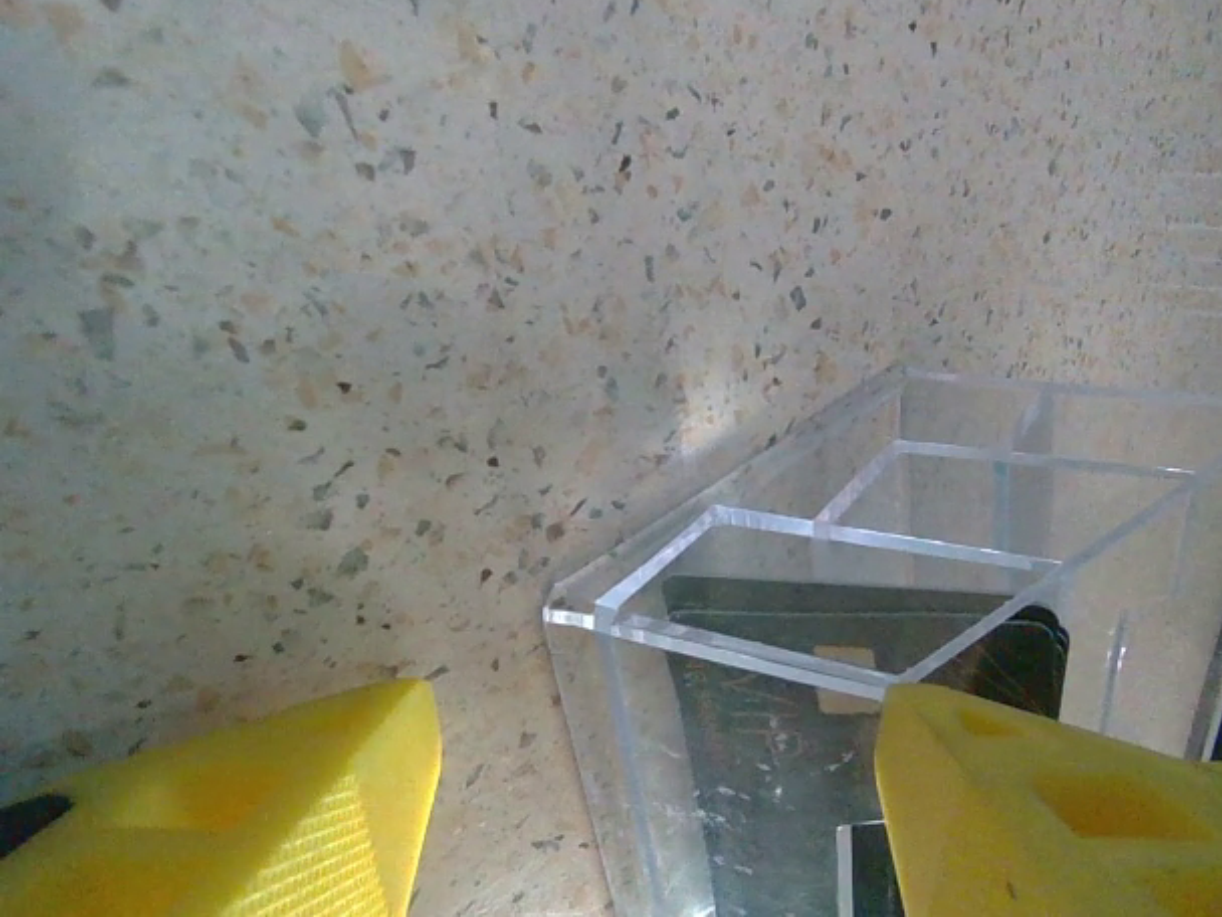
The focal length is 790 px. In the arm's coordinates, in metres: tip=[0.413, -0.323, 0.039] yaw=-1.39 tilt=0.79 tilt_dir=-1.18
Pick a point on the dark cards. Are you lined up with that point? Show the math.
Dark cards: pixel (804, 757)
Going straight down, the gripper lands at: (524, 632)
Offset right in the picture ~ 0.024 m
Offset up in the picture ~ -0.017 m
Picture right, in the arm's axes = (cos(yaw), sin(yaw)) = (cos(-1.39), sin(-1.39)) = (0.180, -0.984)
Picture up, in the arm's axes = (-sin(yaw), cos(yaw)) = (0.984, 0.180)
Move = offset right * picture right + offset up * picture up = 0.024 * (0.180, -0.984) + (-0.017) * (0.984, 0.180) = (-0.012, -0.027) m
Goal = tip + move = (0.413, -0.323) + (-0.012, -0.027) = (0.401, -0.350) m
Distance to move = sqrt((-0.012)**2 + (-0.027)**2) = 0.030 m
Lined up (within 0.02 m)? 0.030 >= 0.02, so no
